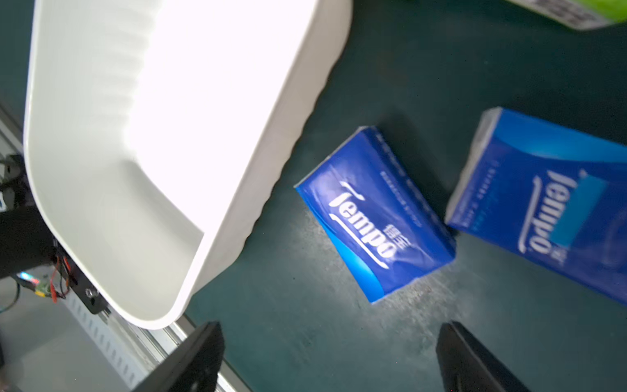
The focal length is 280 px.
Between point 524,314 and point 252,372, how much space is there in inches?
8.21

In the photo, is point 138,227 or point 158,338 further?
point 158,338

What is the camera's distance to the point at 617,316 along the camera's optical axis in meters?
0.13

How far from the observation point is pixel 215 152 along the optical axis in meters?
0.21

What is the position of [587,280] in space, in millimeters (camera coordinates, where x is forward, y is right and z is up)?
(107, 109, -31)

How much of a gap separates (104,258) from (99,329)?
0.649ft

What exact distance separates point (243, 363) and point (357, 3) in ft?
0.89

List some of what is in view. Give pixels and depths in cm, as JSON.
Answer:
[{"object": "dark blue pack", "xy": [375, 216], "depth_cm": 14.3}]

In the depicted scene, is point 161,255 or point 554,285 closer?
point 554,285

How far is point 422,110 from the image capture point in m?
0.15

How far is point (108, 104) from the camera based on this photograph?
0.23m

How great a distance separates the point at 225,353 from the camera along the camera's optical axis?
257mm

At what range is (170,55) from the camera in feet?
0.71

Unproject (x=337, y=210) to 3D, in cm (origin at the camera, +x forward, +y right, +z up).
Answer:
(15.2, 1.4, -0.7)

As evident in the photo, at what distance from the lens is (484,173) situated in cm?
11.8

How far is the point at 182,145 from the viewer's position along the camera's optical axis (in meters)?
0.23

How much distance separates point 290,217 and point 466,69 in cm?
13.4

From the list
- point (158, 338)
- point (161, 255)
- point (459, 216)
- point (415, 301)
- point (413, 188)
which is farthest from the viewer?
point (158, 338)
